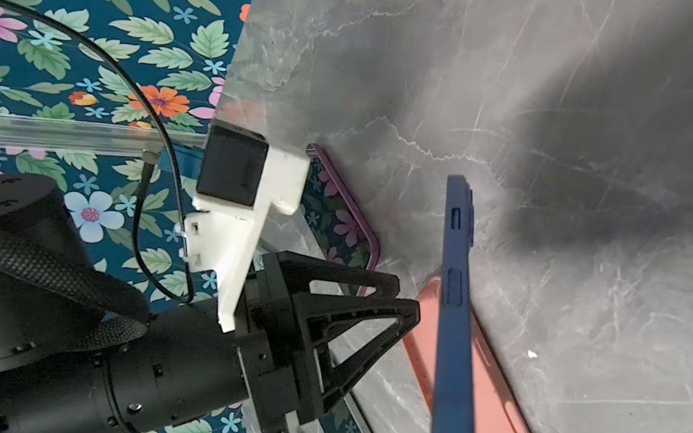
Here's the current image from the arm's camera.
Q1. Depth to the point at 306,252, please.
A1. In camera coordinates, the point at 306,252 has a depth of 488 mm.

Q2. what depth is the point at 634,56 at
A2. In this image, the depth of the point at 634,56 is roughly 166 mm.

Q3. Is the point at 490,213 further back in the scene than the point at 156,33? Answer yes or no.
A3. No

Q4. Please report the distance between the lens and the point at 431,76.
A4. Relative to the camera, the point at 431,76 sits at a depth of 290 mm.

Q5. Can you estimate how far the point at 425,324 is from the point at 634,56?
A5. The vector from the point at 634,56 to the point at 425,324 has a length of 201 mm.

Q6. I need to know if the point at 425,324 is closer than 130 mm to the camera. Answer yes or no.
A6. No

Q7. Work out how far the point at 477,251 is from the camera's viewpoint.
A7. The distance from the camera to the point at 477,251 is 251 mm.

